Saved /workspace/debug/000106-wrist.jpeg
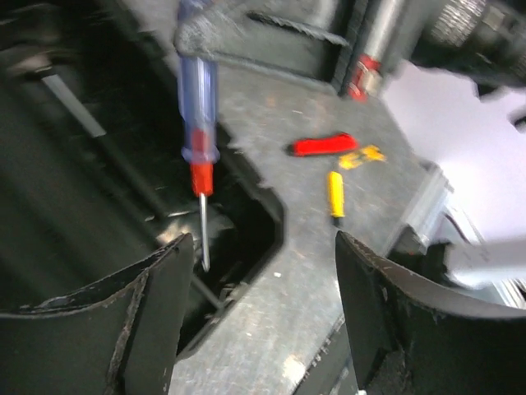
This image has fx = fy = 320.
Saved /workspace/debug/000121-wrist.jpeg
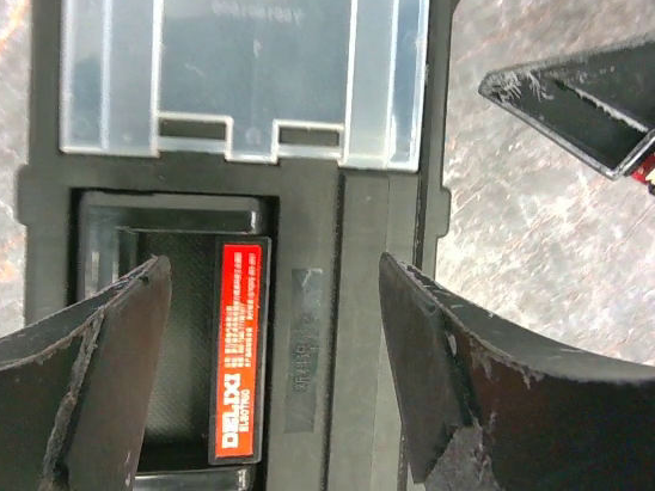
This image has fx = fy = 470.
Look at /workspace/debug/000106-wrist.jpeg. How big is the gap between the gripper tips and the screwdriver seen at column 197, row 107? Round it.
8 centimetres.
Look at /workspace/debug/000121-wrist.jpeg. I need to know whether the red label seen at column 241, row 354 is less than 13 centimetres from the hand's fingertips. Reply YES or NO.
YES.
